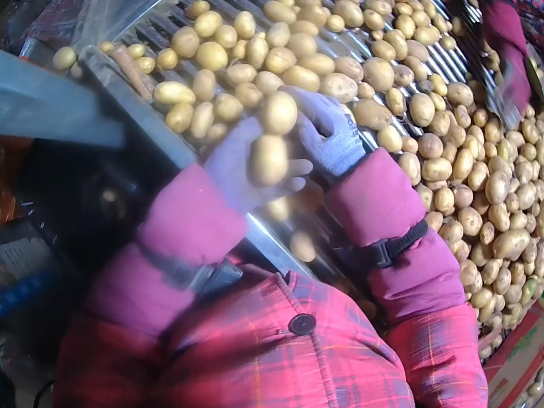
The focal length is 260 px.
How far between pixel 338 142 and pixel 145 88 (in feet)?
0.892

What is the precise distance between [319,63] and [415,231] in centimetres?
25.1

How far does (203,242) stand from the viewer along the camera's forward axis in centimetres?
24.6

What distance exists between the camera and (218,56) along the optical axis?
31.6 centimetres

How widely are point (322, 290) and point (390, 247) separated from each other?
3.84 inches

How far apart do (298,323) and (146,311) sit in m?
0.153

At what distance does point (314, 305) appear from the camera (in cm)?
20.1

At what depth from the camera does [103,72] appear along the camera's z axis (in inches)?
10.95

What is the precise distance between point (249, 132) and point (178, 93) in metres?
0.140

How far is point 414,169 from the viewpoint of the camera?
35.7cm

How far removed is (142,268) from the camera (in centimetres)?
22.9

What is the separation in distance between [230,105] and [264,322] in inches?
10.32

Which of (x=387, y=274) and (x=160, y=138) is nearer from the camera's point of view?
(x=387, y=274)

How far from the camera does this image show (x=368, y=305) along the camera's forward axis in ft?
1.225

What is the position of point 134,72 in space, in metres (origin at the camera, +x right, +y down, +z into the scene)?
(-0.183, -0.181, 0.280)

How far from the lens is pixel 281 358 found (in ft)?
0.468

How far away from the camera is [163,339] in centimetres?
22.4

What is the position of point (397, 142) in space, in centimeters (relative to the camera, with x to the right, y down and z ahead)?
(19.8, -9.3, 35.9)

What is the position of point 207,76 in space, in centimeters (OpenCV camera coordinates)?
(-8.5, -17.7, 31.5)
